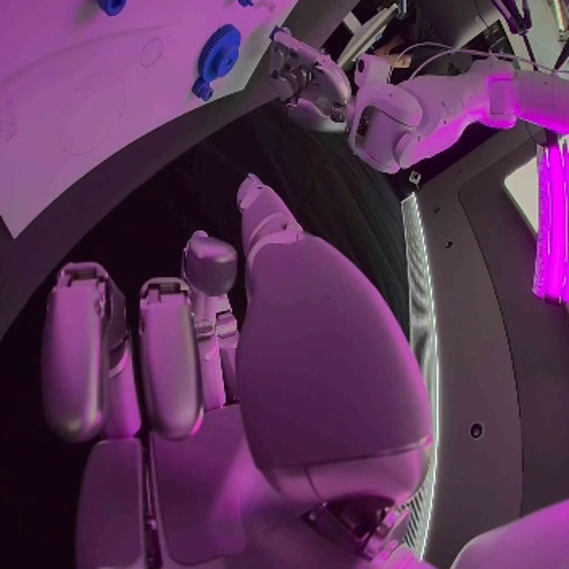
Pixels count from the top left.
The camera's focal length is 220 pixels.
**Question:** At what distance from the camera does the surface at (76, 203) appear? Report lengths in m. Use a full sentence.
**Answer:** The camera sees the surface at (76, 203) at a depth of 0.155 m.

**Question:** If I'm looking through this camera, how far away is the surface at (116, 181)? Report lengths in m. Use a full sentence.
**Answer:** From where the picture was taken, the surface at (116, 181) is about 0.208 m away.

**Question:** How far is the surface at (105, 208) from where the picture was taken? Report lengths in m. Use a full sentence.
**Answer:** The distance from the camera to the surface at (105, 208) is 0.220 m.

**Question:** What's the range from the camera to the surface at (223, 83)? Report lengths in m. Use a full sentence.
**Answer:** In camera coordinates, the surface at (223, 83) has a depth of 0.263 m.

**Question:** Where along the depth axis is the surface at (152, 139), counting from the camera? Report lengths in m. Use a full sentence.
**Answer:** From the lens, the surface at (152, 139) is about 0.222 m away.

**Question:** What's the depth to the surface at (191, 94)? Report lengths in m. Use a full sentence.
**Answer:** Measured from the camera, the surface at (191, 94) is 0.212 m away.

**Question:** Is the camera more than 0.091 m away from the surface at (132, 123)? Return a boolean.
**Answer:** True

